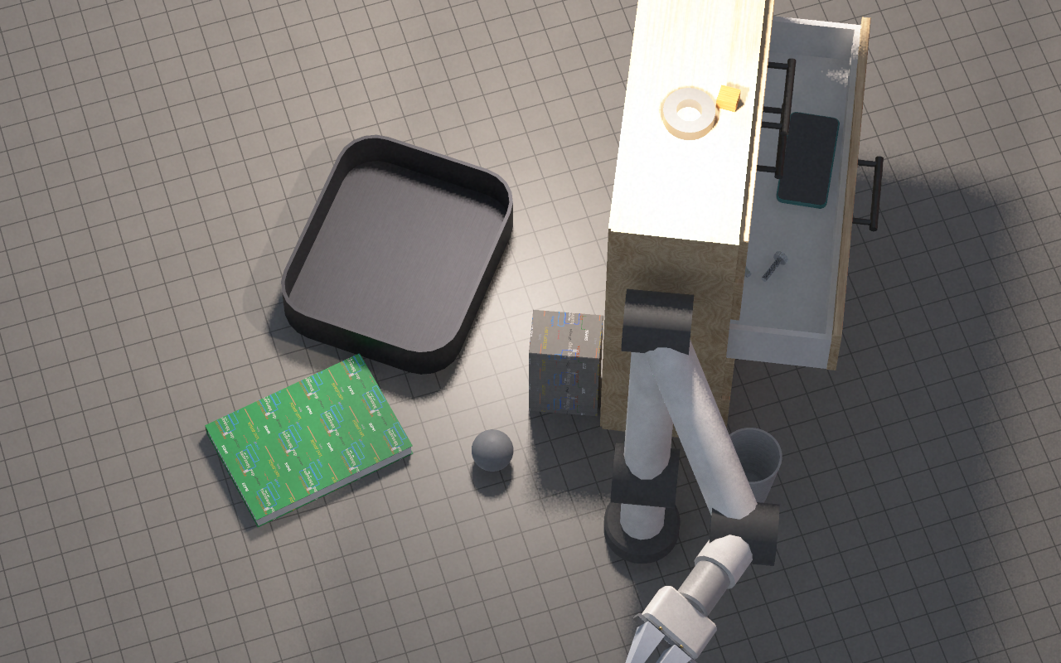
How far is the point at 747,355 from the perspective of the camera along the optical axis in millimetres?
4348

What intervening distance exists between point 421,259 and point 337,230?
0.127 meters

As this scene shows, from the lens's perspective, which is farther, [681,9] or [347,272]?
[347,272]

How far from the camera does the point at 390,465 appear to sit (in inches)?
178.52

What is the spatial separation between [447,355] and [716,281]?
0.552 metres

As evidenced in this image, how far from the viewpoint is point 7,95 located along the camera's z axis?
4.810 metres

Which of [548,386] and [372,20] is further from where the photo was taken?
[372,20]

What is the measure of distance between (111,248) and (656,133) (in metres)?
0.930

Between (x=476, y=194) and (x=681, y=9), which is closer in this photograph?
(x=681, y=9)

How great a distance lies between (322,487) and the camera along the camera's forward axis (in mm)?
4492

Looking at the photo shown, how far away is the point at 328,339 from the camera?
4605 mm

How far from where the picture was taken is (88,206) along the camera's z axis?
4723mm

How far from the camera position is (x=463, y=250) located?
4687 mm

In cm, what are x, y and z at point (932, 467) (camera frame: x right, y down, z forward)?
(54.4, 18.4, 453.3)

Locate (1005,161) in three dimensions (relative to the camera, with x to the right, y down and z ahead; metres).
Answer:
(0.674, -0.242, 4.759)

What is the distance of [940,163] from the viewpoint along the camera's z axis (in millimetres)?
4757

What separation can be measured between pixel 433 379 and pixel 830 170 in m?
0.613
